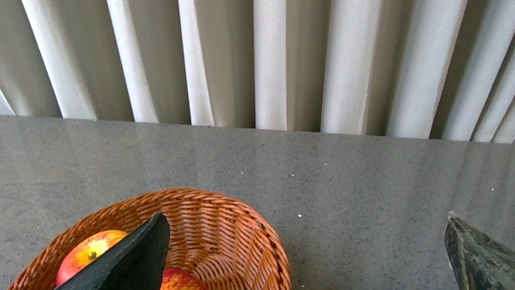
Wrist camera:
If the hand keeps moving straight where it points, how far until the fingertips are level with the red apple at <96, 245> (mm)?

155 mm.

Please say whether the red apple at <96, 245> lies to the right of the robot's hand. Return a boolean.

False

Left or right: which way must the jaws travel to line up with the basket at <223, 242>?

From what I can see, left.

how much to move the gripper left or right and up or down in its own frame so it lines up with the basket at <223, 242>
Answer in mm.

The gripper should go 65 mm left and 213 mm down.

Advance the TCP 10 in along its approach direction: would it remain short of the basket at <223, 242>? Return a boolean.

False

